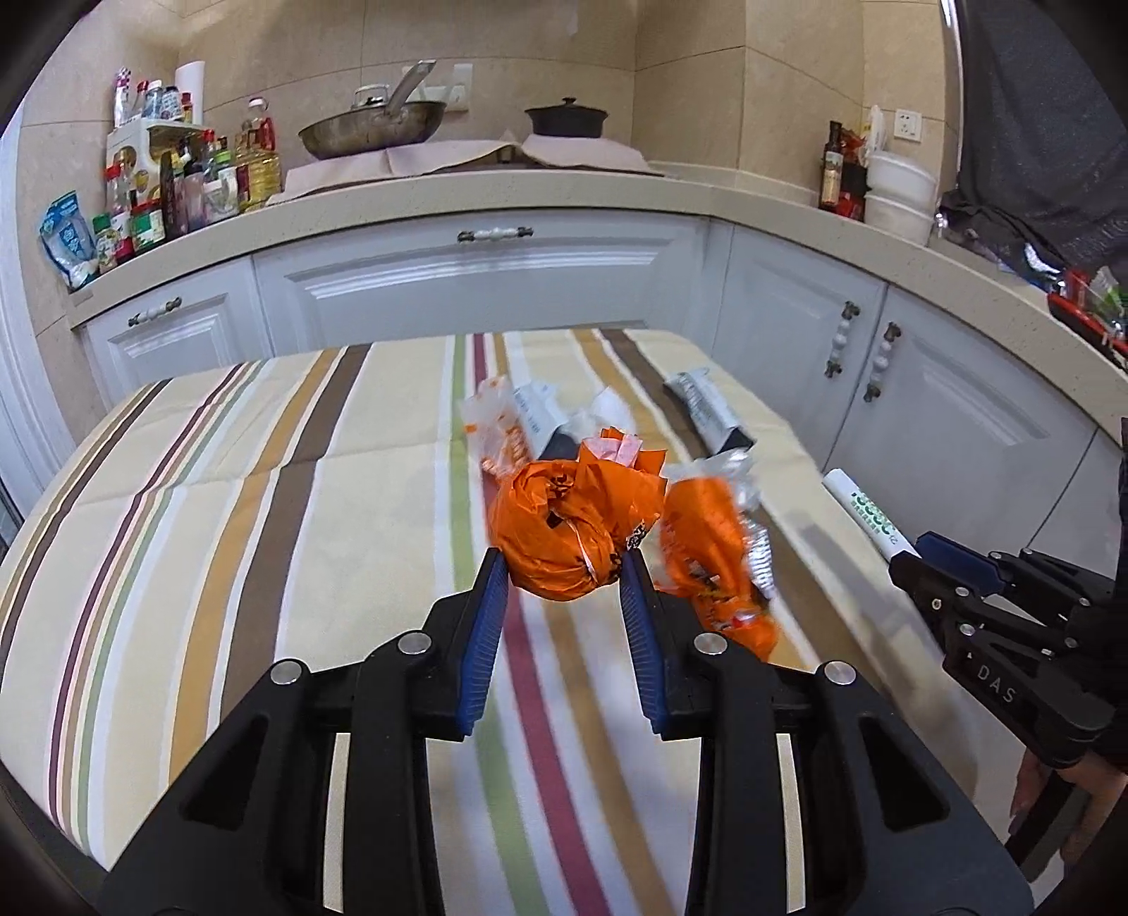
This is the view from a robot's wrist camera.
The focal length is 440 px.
the tied orange plastic bag at (562, 520) is the destination; in depth from the camera, the striped cloth at (244, 516) goes closer
If the tied orange plastic bag at (562, 520) were picked up and set down at the striped cloth at (244, 516), it would have traveled across the image to the left.
